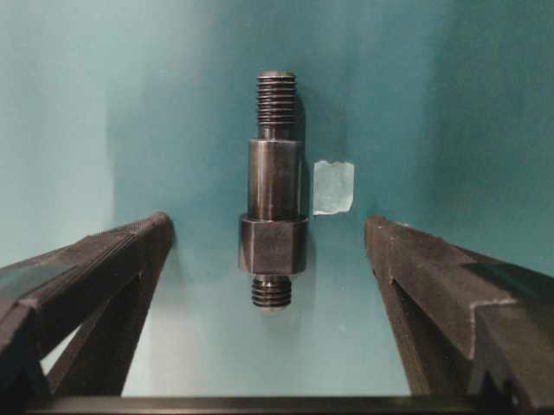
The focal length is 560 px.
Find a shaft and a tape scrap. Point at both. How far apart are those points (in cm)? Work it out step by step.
Shaft: at (274, 226), depth ≈ 15.1 cm
Tape scrap: at (333, 186), depth ≈ 16.4 cm
Gap in the image plane ≈ 2.1 cm
Depth gap = 16.4 - 15.1 = 1.3 cm
Total distance = sqrt(gap in the image plane^2 + depth gap^2) = sqrt(2.1^2 + 1.3^2) = 2.5 cm
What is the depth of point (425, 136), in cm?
16.1
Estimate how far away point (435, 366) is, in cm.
11.7
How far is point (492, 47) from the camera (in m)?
0.16
